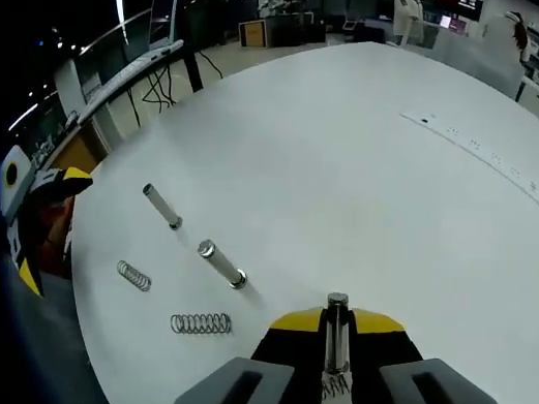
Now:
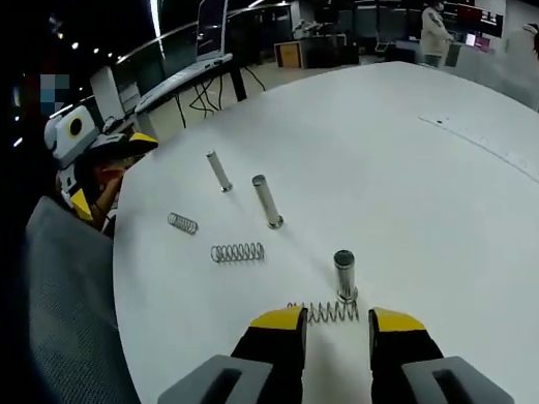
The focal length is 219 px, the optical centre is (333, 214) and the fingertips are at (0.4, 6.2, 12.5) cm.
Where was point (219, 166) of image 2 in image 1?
[162, 201]
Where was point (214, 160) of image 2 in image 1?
[154, 196]
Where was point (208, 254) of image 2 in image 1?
[168, 324]
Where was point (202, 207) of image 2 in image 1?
[151, 250]
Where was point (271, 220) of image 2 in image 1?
[232, 279]
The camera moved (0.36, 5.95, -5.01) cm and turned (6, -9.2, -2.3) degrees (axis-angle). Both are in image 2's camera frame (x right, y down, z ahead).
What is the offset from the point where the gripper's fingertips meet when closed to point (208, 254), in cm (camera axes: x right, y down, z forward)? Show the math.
Match in image 1: (168, 324)
Lens distortion: too large to triangulate
Depth ~ 19.8 cm
Right of the camera ~ -12.9 cm
Down from the camera ~ 4.1 cm
From the fingertips = (right, down, depth) - fingertips = (-12.9, 4.1, 19.8) - (0.4, 6.2, 12.5) = (-13.3, -2.1, 7.3) cm
Between the fingers? no
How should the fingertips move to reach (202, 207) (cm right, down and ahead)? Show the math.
Match in image 1: (151, 250)
Lens distortion: too large to triangulate
Depth ~ 24.7 cm
Right of the camera ~ -16.9 cm
Down from the camera ~ -1.0 cm
From the fingertips = (right, down, depth) - fingertips = (-16.9, -1.0, 24.7) - (0.4, 6.2, 12.5) = (-17.3, -7.2, 12.2) cm
Between the fingers? no
